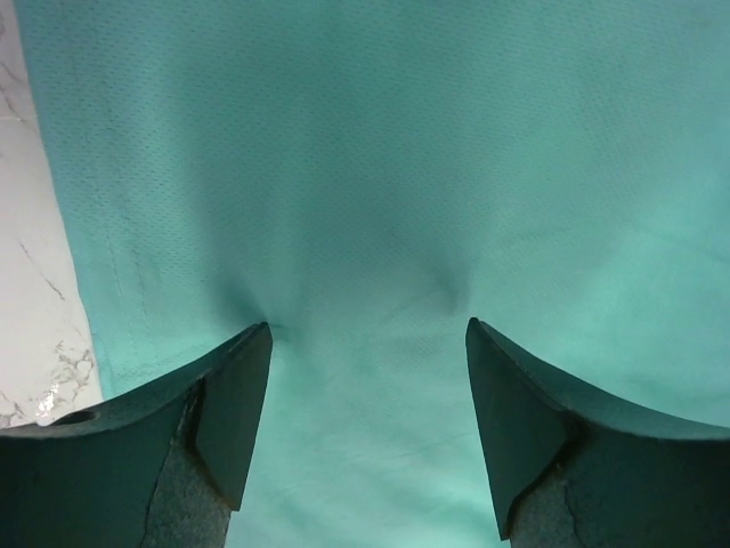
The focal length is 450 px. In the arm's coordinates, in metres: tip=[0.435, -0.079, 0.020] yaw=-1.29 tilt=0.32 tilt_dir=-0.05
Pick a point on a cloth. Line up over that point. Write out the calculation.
Cloth: pixel (376, 171)
Where the gripper would land: (364, 317)
Offset right in the picture ≈ 0.004 m
Offset up in the picture ≈ 0.054 m
Picture right, in the arm's axes = (cos(yaw), sin(yaw)) = (cos(-1.29), sin(-1.29)) = (0.277, -0.961)
Picture up, in the arm's axes = (-sin(yaw), cos(yaw)) = (0.961, 0.277)
Move = offset right * picture right + offset up * picture up = 0.004 * (0.277, -0.961) + 0.054 * (0.961, 0.277) = (0.053, 0.011) m
Goal = tip + move = (0.435, -0.079) + (0.053, 0.011) = (0.488, -0.068) m
Length of the move = sqrt(0.053^2 + 0.011^2) = 0.054 m
Lined up already (within 0.02 m)? 0.054 >= 0.02, so no
